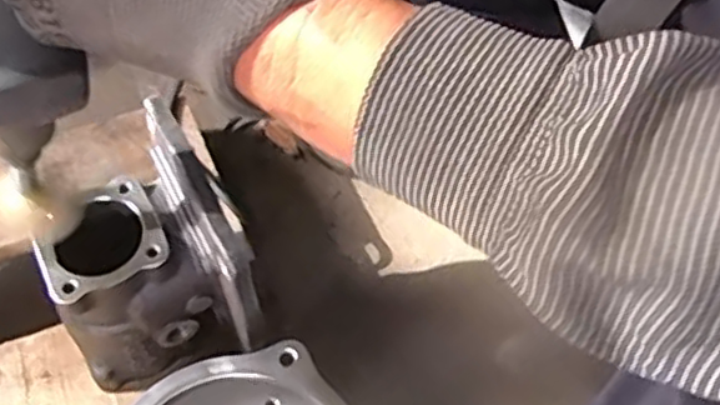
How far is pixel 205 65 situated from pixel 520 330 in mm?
525

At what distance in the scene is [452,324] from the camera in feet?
2.322

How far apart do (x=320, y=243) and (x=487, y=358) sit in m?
0.177

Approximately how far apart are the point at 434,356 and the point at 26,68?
18.01 inches

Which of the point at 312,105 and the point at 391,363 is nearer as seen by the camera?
the point at 312,105

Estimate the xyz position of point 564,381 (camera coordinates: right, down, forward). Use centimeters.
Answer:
(16.4, 14.4, 67.7)

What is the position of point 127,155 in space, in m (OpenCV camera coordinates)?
(-0.189, -0.038, 0.648)

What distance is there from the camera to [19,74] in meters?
0.331

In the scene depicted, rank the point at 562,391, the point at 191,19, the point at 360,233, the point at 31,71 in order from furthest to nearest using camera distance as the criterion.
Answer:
1. the point at 360,233
2. the point at 562,391
3. the point at 31,71
4. the point at 191,19

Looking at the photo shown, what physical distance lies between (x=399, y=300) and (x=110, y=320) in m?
0.304

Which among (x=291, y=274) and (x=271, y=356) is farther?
(x=291, y=274)

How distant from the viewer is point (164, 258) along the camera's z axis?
18.03 inches

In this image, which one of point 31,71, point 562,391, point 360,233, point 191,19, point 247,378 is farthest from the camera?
point 360,233

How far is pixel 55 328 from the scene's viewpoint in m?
0.554

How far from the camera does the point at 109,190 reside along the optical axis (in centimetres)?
47.5

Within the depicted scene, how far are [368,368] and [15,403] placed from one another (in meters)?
0.289

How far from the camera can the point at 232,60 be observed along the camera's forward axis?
220 mm

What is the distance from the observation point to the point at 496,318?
70.6 cm

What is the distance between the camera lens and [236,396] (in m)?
0.460

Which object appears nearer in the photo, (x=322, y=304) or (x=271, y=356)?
(x=271, y=356)

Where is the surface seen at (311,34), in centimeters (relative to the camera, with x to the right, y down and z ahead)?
(-1.3, -4.4, 21.0)

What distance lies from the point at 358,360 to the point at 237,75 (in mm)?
501

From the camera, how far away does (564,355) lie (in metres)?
0.685
